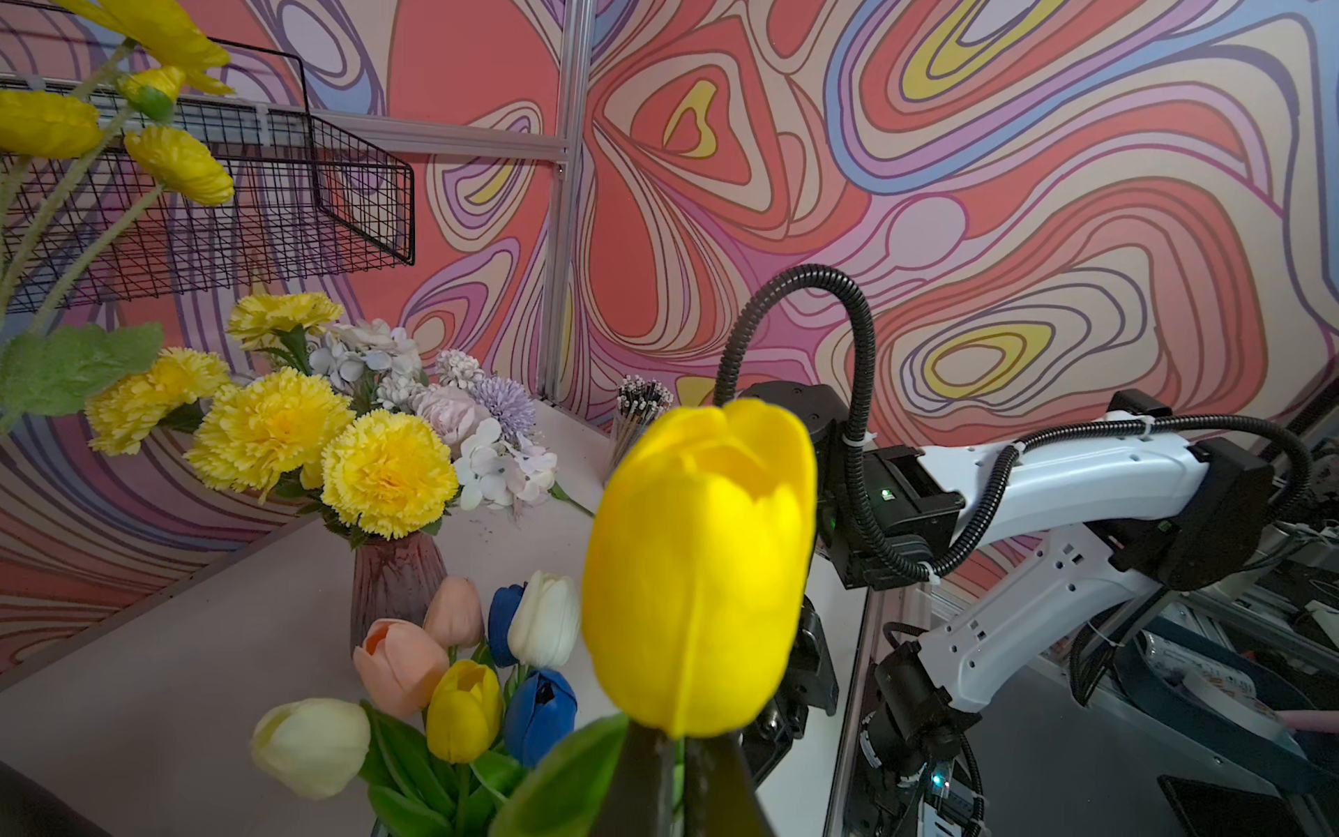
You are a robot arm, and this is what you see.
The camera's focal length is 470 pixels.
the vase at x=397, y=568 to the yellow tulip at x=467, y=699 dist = 27 cm
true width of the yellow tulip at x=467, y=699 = 3 cm
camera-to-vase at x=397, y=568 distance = 42 cm
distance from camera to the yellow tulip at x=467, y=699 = 20 cm
